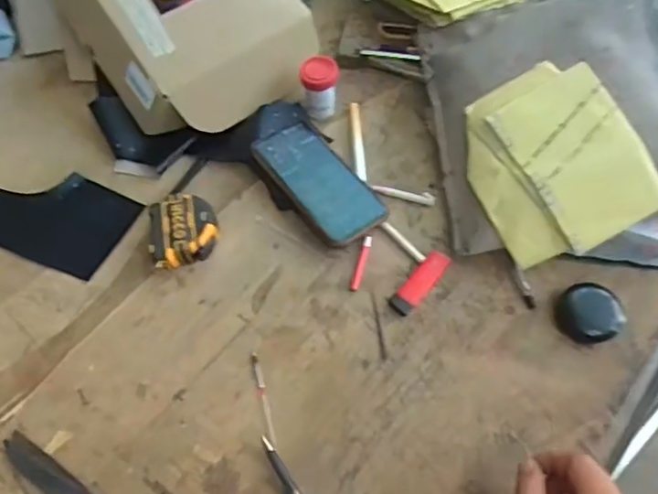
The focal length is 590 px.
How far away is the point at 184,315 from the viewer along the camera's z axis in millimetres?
614

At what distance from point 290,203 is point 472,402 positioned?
11.11 inches

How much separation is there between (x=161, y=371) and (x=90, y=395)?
0.070 m

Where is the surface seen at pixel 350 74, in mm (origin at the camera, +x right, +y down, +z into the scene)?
(28, -222, 767)

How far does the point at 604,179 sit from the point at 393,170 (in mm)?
226

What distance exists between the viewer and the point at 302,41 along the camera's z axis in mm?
720

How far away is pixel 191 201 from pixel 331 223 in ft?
0.496

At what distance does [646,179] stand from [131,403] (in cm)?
54.3

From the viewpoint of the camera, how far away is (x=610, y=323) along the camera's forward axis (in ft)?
1.920

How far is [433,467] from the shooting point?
530 mm

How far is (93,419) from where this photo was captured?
564 millimetres

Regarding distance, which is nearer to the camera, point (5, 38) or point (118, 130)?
point (118, 130)

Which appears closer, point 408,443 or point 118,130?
point 408,443

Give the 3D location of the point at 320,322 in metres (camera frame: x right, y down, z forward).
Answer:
(-0.009, 0.077, 0.607)

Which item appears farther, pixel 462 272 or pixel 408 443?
pixel 462 272

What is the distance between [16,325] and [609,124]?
63.6 cm

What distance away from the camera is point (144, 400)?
0.572 metres

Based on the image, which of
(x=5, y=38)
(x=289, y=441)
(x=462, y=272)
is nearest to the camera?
(x=289, y=441)

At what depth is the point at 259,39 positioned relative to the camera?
2.308 ft

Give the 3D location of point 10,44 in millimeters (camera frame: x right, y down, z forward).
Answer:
(-432, -275, 806)

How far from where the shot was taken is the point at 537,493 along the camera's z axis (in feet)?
1.516

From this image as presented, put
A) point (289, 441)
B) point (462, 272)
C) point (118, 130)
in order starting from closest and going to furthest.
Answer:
point (289, 441), point (462, 272), point (118, 130)

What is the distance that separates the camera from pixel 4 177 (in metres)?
0.712
